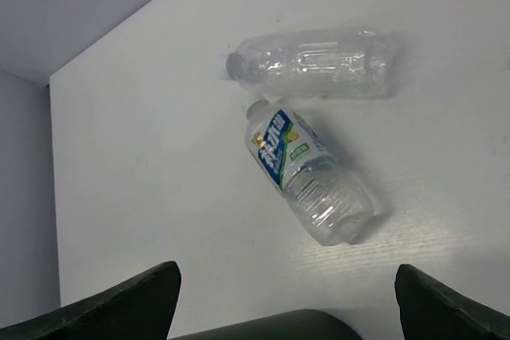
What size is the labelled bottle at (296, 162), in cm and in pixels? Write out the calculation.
Physical span: about 18.5 cm
Edge pixels: (251, 106), (355, 236)
Apparent span = sqrt((355 - 251)^2 + (236 - 106)^2) = 166 px
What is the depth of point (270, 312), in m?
0.460
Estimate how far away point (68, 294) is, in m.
0.717
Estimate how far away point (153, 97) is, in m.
0.592
